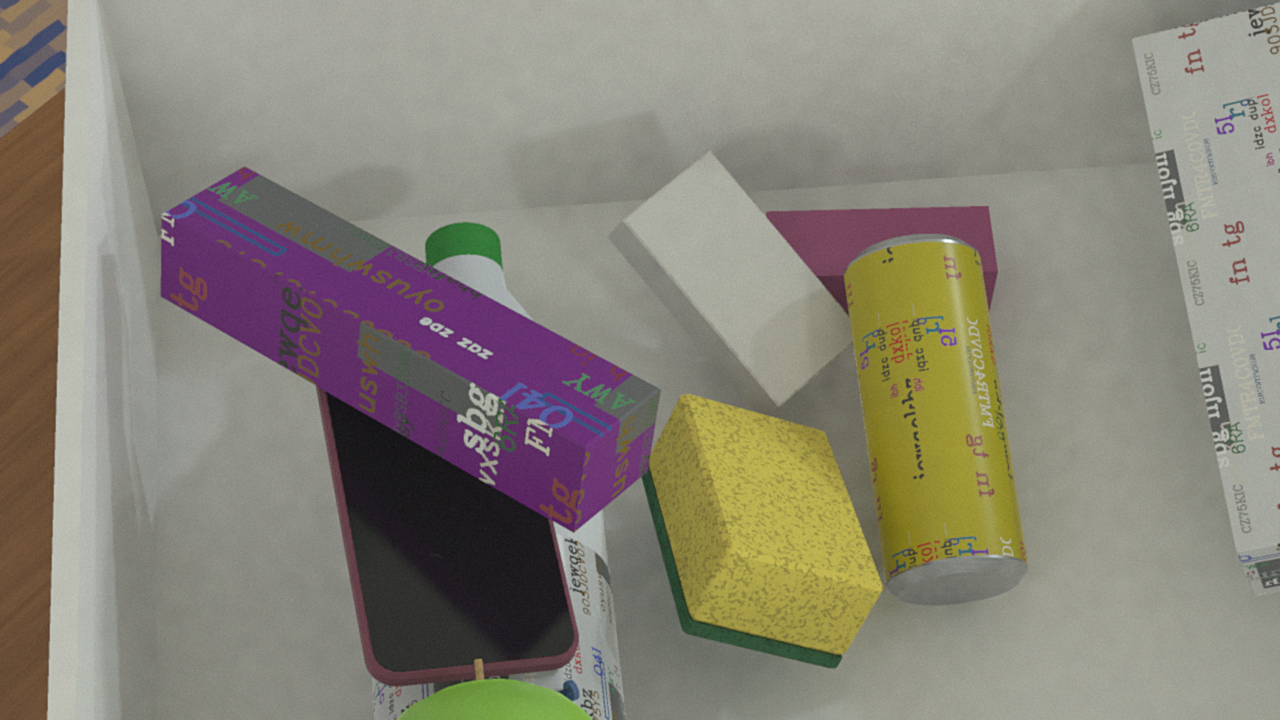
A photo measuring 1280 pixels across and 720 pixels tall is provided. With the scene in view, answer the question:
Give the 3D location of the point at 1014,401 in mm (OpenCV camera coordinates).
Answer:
(151, 17, 1042)

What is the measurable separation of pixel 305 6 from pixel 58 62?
1.30 meters

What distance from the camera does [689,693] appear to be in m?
0.97

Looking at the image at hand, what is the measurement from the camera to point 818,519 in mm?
936

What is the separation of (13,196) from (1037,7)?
0.43 meters

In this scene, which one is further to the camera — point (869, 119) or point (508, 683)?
point (869, 119)

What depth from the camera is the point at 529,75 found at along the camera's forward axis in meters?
1.02

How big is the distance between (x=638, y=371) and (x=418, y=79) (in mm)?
147

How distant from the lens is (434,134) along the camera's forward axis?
1046 mm

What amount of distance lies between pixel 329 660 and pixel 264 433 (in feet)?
0.35

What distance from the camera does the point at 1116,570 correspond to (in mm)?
999

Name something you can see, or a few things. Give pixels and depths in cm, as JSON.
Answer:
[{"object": "sponge", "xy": [758, 533], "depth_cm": 91.0}, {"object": "box", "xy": [734, 284], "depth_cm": 100.5}]

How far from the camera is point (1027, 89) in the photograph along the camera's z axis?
1061mm

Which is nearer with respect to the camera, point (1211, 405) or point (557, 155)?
point (1211, 405)

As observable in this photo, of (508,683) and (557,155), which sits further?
(557,155)

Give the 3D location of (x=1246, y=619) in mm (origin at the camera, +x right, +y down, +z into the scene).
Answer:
(231, 99, 988)

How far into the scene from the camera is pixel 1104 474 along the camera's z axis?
1023mm

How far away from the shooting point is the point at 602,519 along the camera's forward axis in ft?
3.11
